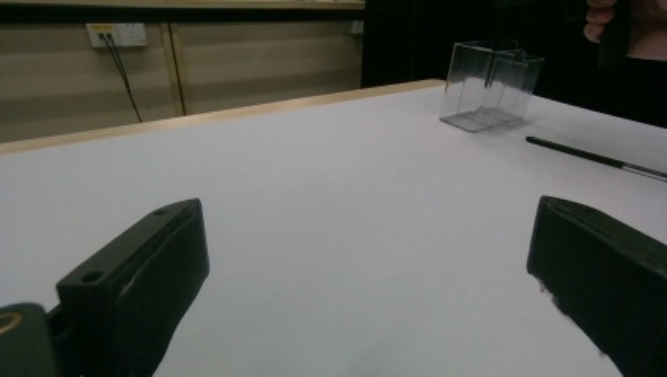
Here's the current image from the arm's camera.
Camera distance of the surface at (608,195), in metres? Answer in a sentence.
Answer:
In this image, the depth of the surface at (608,195) is roughly 0.321 metres.
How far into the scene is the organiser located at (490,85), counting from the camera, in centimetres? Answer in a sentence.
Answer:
From the lens, the organiser located at (490,85) is about 41.4 centimetres away.
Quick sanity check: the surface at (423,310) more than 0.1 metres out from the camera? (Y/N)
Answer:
Y.
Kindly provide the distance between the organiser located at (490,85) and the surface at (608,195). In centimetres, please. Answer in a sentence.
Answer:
A straight line from the organiser located at (490,85) to the surface at (608,195) would be 17.6 centimetres long.
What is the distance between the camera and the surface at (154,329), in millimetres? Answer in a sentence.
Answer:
Looking through the camera, the surface at (154,329) is about 68 millimetres away.
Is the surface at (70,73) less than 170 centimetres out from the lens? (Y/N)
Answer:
Y.
